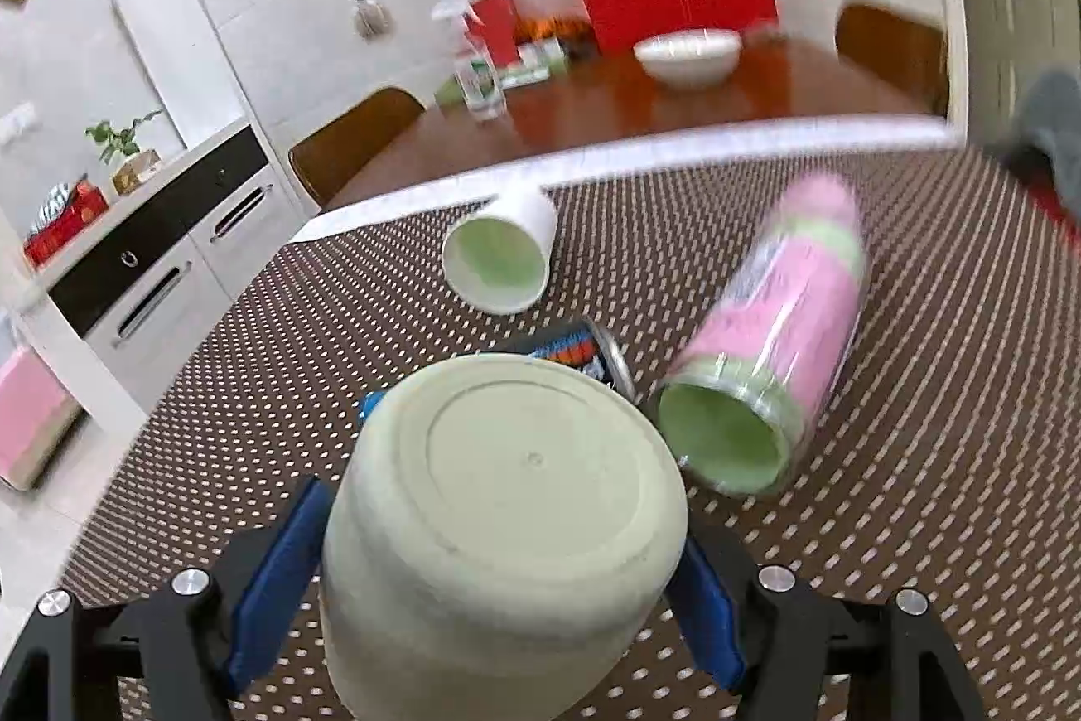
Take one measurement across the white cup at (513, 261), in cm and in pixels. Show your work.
Real span ≈ 7.3 cm
Edges: (479, 210), (538, 299)
Span in the image = √((538 - 479)² + (299 - 210)²) = 107 px
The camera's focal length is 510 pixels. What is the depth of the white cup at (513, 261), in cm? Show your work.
Depth = focal length × real span / span in the image = 510 × 7.3 / 107 = 34.8 cm
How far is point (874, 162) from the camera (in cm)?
34.9
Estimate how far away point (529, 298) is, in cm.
35.1
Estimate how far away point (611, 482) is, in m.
0.084
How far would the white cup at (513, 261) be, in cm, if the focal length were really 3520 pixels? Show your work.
Depth = focal length × real span / span in the image = 3520 × 7.3 / 107 = 240.1 cm
